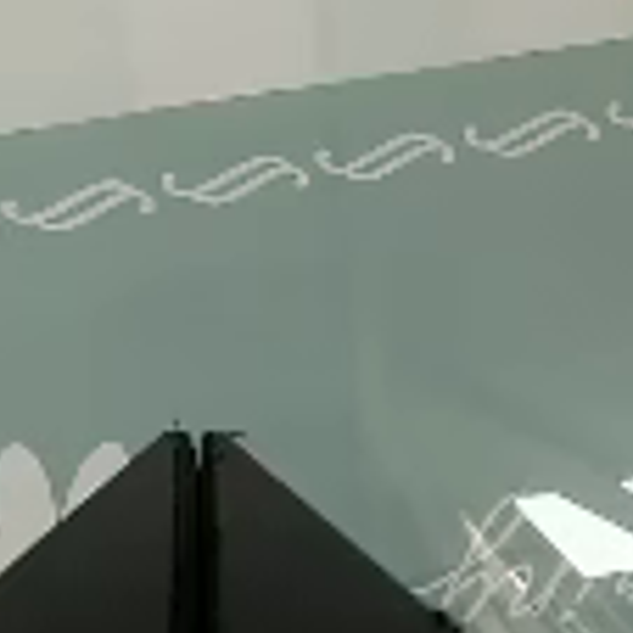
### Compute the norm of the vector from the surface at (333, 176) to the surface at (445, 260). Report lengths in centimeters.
Around 3.6 cm.

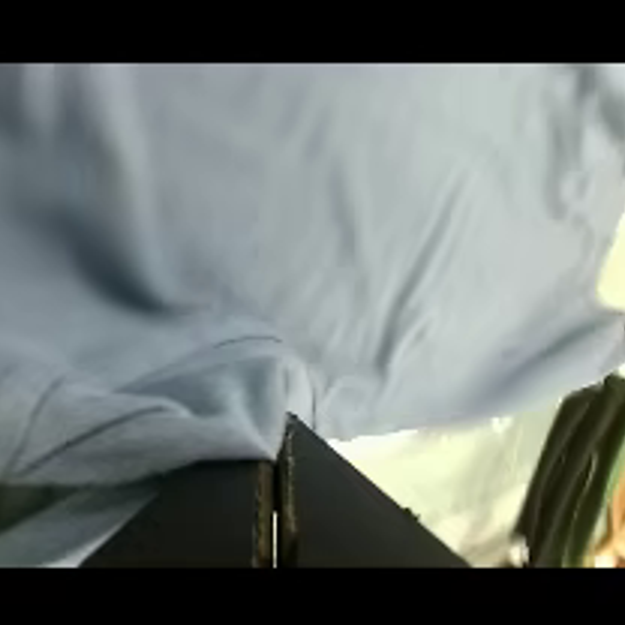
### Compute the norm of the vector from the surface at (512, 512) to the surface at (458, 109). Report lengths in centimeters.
Around 48.2 cm.

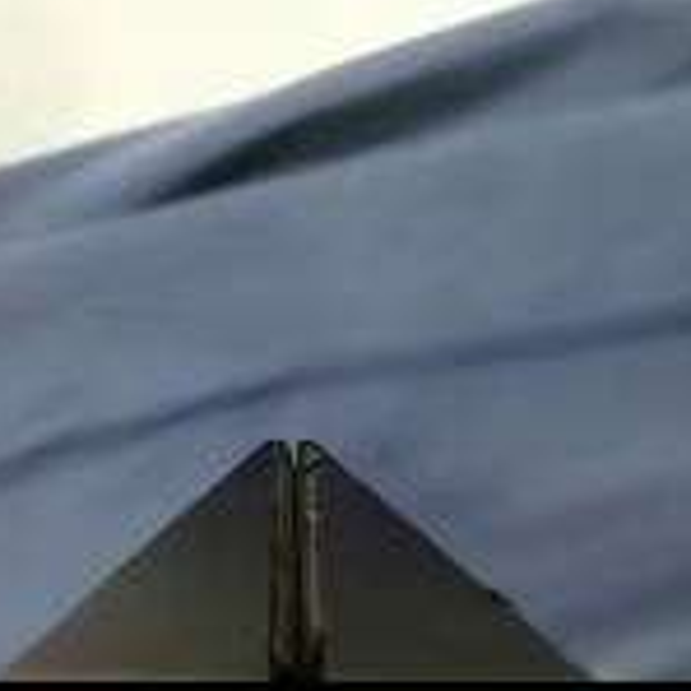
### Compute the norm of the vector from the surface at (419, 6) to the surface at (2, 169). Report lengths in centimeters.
Around 11.9 cm.

